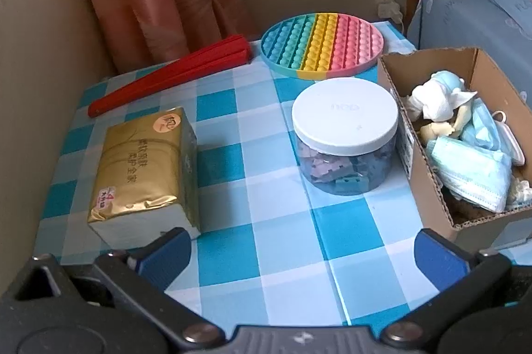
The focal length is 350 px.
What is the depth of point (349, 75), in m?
0.474
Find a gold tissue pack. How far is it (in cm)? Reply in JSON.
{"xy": [145, 188], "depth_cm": 27.9}
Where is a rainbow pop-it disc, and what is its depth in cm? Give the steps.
Location: (320, 46)
Edges: (262, 54), (383, 37)
Apparent size = √((383 - 262)² + (54 - 37)²) = 122 px
Physical size ≈ 19.4 cm
Distance from the camera = focal length · physical size / apparent size = 350 · 19.4 / 122 = 55.7 cm
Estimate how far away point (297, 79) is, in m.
0.479
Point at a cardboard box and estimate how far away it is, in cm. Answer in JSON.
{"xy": [441, 218], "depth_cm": 25.1}
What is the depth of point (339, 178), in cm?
32.1
